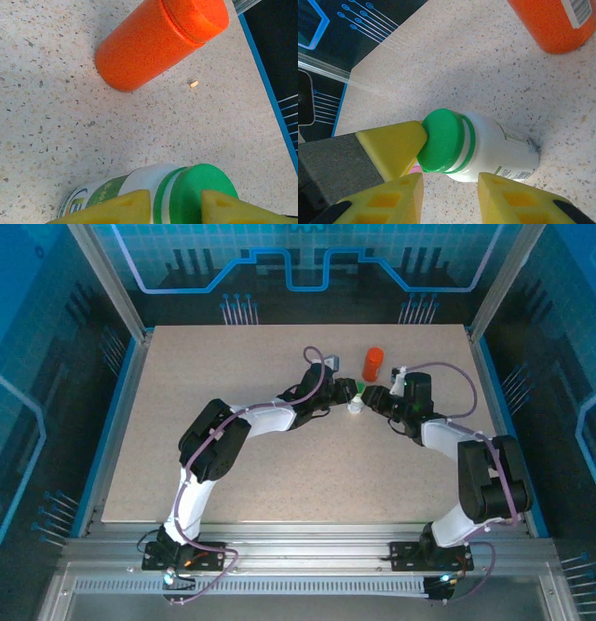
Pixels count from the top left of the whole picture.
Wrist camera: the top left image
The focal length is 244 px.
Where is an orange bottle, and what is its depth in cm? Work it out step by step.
Position in the image: (152, 40)
Endpoints: (137, 7), (183, 58)
Span in pixels = sqrt((183 - 137)**2 + (58 - 7)**2) = 69 px
Actual span ~ 5.0 cm
Distance = focal length * actual span / span in pixels = 244 * 5.0 / 69 = 17.7 cm
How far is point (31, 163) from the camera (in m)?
0.154
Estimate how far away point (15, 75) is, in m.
0.165
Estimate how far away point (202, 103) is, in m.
0.314
